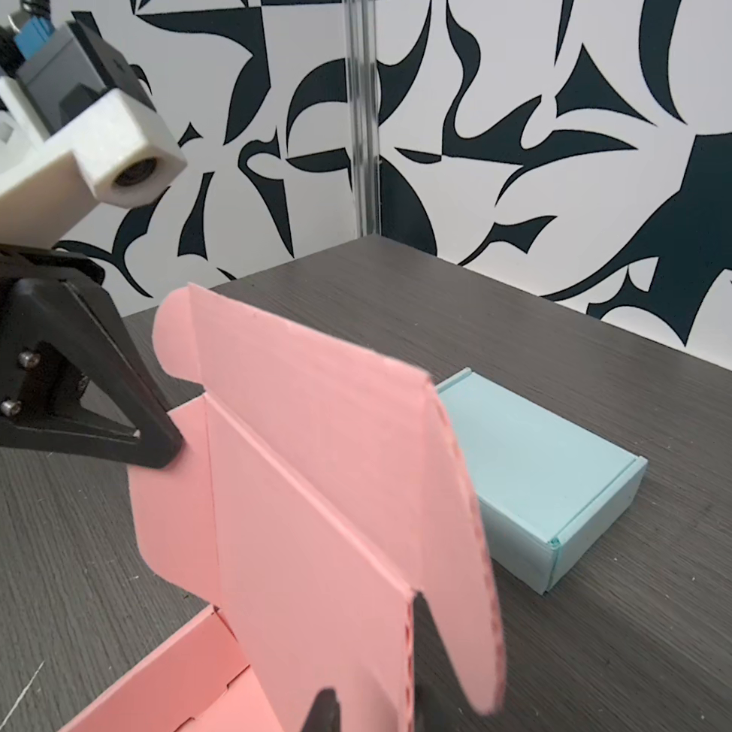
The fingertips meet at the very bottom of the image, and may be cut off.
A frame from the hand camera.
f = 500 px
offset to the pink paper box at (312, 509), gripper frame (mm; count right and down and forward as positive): [-14, -14, 40]
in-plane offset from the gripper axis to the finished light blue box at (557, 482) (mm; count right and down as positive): [117, 88]
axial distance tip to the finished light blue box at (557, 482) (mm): 206
